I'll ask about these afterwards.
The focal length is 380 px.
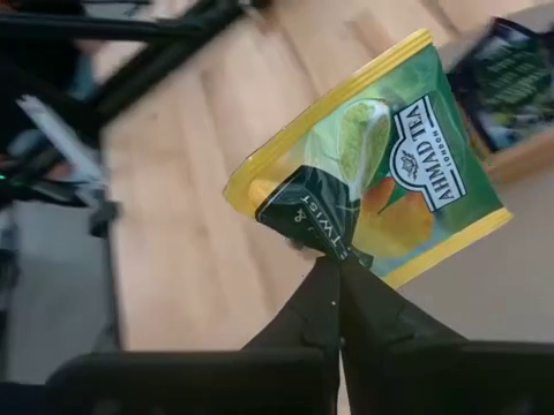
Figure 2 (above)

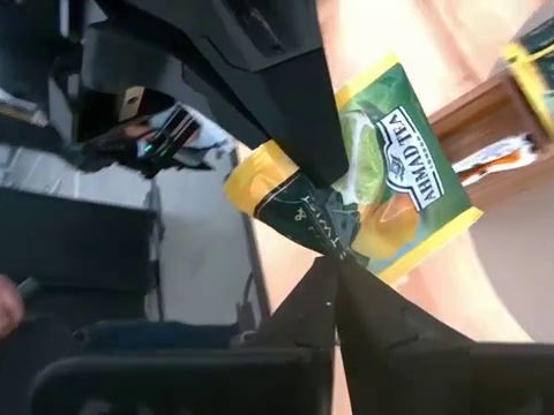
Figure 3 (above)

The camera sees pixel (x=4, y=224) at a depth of 1941 mm.
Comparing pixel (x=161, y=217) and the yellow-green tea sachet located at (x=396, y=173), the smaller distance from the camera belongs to the yellow-green tea sachet located at (x=396, y=173).
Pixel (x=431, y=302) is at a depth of 330 mm.
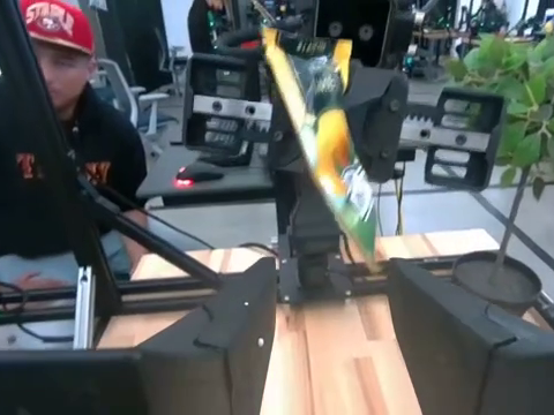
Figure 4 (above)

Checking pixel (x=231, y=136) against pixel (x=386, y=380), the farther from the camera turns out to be pixel (x=386, y=380).
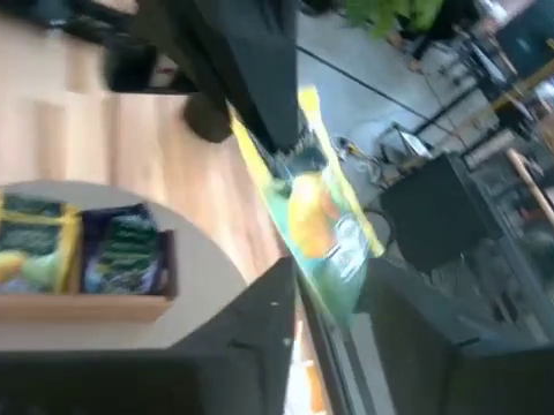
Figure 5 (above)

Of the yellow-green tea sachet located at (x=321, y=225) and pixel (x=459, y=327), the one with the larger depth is the yellow-green tea sachet located at (x=321, y=225).
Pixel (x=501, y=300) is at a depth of 2674 mm.
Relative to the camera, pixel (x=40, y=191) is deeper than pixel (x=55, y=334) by 55 mm.
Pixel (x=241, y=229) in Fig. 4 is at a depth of 2326 mm.
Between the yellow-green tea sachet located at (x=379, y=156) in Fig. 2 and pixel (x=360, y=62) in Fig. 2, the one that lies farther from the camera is pixel (x=360, y=62) in Fig. 2.
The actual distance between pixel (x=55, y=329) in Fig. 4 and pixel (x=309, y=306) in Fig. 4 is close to 456 mm.
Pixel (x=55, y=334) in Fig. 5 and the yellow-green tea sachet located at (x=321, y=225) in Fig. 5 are 310 mm apart.
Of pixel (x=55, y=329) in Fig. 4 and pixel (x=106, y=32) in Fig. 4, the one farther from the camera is pixel (x=106, y=32) in Fig. 4.
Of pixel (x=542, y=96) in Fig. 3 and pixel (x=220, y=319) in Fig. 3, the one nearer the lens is pixel (x=542, y=96) in Fig. 3.
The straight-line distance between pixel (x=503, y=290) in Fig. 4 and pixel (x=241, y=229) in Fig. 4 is 1886 mm.
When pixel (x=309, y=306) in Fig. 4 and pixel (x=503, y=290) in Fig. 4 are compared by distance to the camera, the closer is pixel (x=503, y=290) in Fig. 4.
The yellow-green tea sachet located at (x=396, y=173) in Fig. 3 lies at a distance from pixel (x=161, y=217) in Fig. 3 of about 2601 mm.
